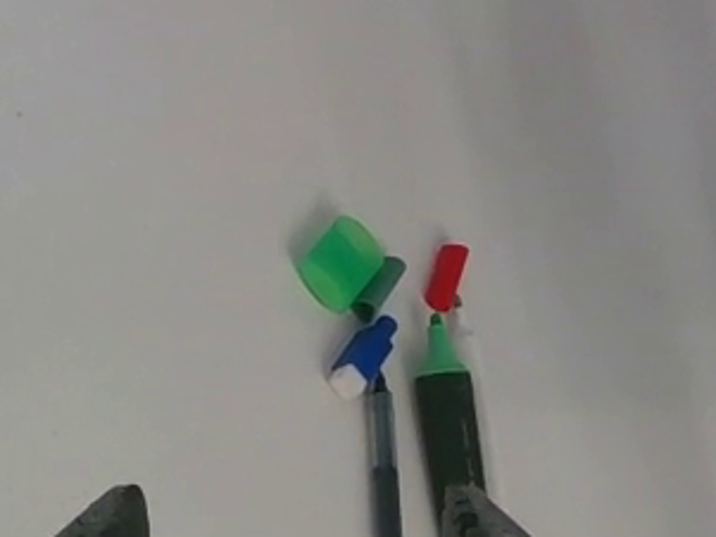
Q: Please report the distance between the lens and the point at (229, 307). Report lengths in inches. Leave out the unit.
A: 14.6
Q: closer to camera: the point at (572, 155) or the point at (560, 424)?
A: point at (560, 424)
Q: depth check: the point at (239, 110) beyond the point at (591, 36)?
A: Nope.
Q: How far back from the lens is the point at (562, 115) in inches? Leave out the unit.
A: 22.0
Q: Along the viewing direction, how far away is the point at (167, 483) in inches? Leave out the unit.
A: 13.0
